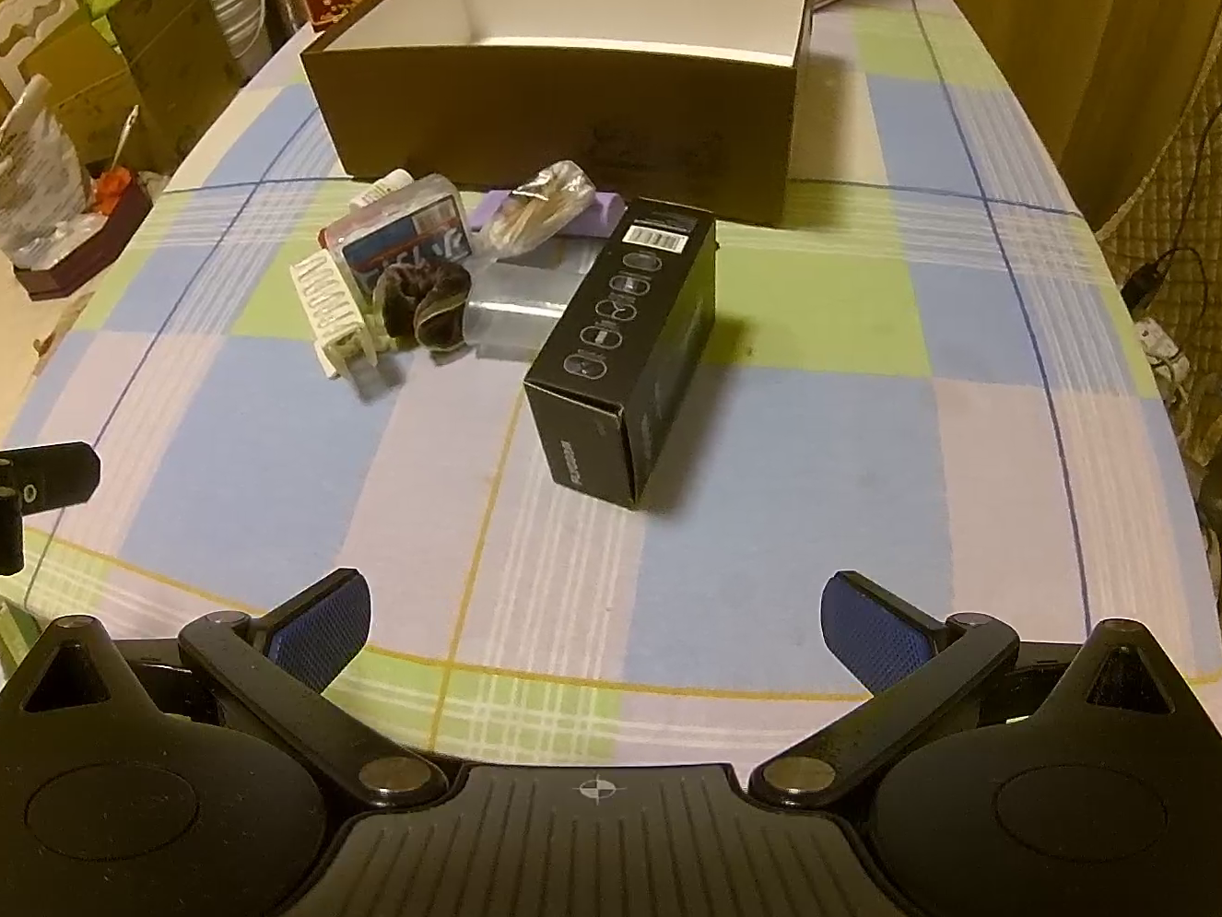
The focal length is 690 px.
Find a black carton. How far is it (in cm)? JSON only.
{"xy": [605, 386], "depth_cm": 26.7}
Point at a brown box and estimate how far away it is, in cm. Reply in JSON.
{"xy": [646, 62], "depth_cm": 35.5}
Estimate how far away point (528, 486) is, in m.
0.335
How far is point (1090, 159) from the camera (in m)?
0.820
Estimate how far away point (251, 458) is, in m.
0.360
